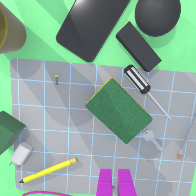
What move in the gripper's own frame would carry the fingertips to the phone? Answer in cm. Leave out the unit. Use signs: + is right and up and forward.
[-3.1, +13.7, +22.8]
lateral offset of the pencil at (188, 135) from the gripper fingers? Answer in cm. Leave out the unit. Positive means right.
+14.6
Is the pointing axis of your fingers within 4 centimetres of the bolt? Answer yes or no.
no
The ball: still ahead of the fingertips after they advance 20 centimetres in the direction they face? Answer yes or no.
no
